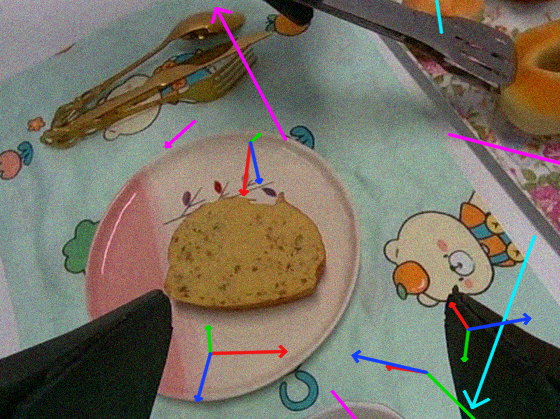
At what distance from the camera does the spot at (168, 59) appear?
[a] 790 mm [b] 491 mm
b
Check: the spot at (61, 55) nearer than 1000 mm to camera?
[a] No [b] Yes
b
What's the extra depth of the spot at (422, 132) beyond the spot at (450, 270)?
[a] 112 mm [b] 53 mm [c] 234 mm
b
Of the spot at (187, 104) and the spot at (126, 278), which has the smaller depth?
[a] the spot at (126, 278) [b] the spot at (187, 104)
a
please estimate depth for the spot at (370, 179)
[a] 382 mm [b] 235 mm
a
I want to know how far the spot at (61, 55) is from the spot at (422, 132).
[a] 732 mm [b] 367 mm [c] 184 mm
b
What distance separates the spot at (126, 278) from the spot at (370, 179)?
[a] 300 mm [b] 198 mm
b
